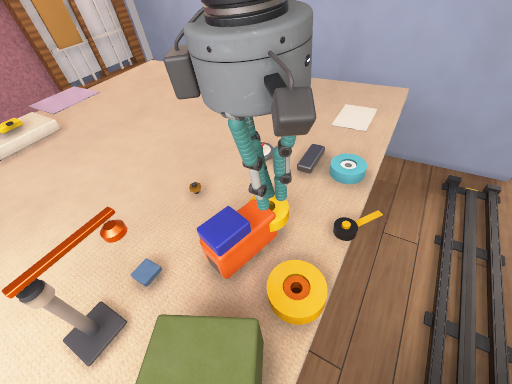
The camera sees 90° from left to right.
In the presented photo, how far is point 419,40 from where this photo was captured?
4.659 feet

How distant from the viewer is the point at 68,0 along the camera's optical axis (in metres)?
1.731

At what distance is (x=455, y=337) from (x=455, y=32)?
57.68 inches

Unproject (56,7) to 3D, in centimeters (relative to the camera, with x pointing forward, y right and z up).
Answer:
(168.6, -131.1, 121.3)

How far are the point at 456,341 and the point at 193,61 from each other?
1418mm

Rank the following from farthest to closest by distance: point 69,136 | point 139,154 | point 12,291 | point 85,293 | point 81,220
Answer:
point 69,136, point 139,154, point 81,220, point 85,293, point 12,291

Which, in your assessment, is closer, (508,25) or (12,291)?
(12,291)

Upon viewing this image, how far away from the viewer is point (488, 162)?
5.353ft

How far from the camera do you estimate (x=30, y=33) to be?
1606 millimetres

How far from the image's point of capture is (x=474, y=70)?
54.46 inches

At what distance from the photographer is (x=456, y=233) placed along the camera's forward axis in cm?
141.5

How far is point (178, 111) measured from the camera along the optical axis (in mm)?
1213

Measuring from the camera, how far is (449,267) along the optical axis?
4.073 feet

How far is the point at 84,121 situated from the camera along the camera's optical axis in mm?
1236

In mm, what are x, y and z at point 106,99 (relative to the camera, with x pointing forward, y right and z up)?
(1408, -821, 508)

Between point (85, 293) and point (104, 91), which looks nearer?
point (85, 293)

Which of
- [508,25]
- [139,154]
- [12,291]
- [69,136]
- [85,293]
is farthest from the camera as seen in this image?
[508,25]

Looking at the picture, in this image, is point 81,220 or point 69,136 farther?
point 69,136

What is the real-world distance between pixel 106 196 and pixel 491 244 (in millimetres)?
1765

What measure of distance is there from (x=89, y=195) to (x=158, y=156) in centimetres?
25.9

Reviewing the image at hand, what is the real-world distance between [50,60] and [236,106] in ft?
7.262

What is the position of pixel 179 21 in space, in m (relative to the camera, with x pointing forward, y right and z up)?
(2.130, -0.635, 1.416)

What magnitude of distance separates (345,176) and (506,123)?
1416mm
